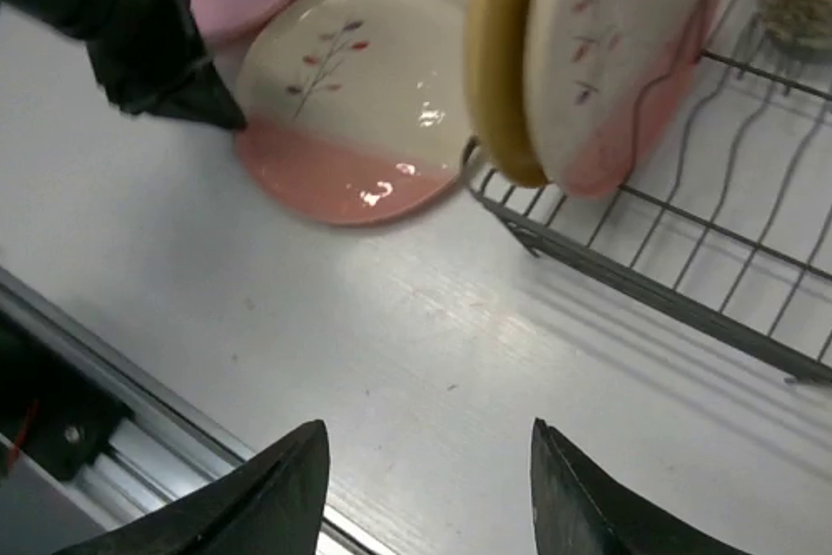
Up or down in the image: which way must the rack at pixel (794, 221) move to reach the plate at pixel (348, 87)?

up

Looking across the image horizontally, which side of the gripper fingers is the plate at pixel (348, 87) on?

left

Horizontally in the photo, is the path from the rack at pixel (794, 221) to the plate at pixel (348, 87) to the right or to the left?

left

